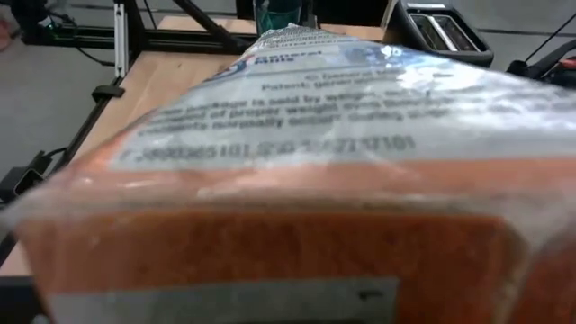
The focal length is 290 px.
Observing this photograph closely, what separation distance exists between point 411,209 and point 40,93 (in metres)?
2.424

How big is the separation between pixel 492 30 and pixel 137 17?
3160 millimetres

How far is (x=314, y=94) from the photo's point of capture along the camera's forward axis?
0.070 m

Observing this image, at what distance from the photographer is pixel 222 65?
0.681 metres

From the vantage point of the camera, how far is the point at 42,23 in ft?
2.214

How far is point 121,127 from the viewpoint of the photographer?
21.30 inches

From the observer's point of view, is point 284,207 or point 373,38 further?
point 373,38

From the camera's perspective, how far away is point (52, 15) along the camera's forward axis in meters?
0.684

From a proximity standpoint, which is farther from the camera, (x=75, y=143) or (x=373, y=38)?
(x=373, y=38)

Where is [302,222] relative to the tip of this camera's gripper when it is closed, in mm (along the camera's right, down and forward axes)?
(-8, -9, -62)

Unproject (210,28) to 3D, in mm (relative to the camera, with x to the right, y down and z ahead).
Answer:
(-171, -307, 658)

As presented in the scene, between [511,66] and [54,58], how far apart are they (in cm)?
284.8

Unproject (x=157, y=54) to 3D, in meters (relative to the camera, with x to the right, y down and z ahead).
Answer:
(-0.311, -0.265, 0.702)

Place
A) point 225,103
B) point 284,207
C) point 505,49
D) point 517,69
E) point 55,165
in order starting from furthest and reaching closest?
point 505,49
point 517,69
point 55,165
point 225,103
point 284,207

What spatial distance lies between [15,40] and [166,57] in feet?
7.959

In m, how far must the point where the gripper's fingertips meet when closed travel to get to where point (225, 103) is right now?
0.058

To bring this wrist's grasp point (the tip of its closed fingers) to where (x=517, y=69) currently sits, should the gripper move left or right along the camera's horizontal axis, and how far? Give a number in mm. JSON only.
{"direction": "right", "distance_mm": 1072}

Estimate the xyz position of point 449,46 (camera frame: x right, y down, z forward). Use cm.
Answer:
(26.5, -19.0, 46.6)

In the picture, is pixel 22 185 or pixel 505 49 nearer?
pixel 22 185

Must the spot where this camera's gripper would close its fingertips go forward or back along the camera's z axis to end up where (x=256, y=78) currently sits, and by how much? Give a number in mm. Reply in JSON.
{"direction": "back", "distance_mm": 30}

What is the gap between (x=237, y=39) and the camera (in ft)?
2.299

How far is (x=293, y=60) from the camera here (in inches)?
3.46

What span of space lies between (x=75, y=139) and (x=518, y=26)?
3.623 metres

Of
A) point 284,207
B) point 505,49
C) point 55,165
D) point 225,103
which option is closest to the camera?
point 284,207

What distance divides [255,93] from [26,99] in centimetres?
237.6

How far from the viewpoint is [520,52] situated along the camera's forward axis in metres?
2.435

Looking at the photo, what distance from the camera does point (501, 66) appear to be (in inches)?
90.49
